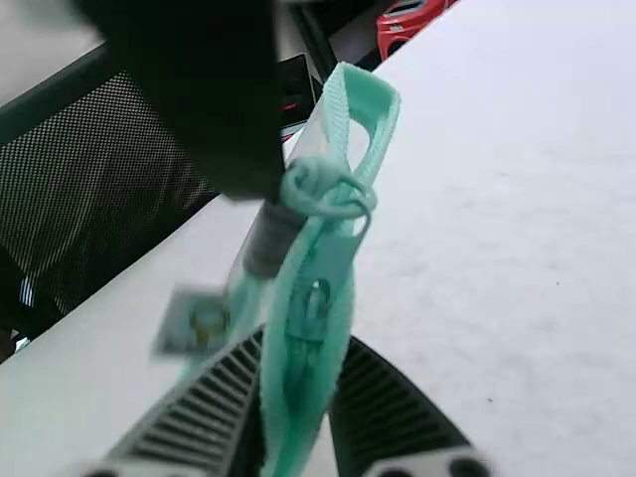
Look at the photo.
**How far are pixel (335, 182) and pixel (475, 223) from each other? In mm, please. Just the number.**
193

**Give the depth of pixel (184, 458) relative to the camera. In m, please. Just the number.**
0.078

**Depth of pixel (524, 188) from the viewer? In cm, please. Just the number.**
27.7

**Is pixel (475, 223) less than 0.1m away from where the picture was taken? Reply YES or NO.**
NO

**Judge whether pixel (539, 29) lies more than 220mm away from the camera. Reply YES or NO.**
YES

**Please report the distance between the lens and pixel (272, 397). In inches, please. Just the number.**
3.9

